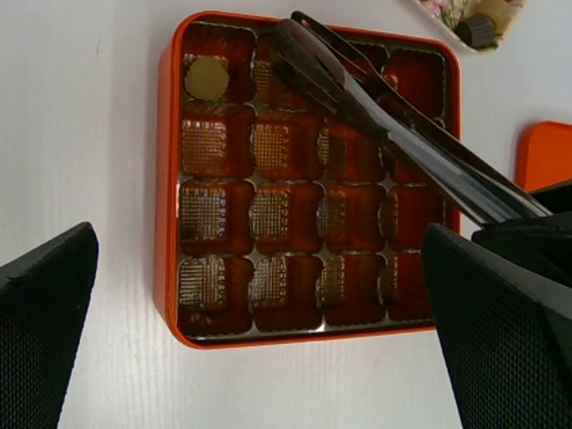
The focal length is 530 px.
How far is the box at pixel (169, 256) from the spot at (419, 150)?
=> around 0.135 meters
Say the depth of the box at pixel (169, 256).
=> around 0.274 meters
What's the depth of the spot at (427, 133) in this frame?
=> around 0.244 meters
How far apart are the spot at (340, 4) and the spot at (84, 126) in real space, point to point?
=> around 0.192 meters
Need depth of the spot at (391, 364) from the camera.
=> around 0.386 meters
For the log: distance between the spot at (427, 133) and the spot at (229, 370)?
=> around 0.196 meters
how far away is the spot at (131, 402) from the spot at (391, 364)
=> around 0.179 meters
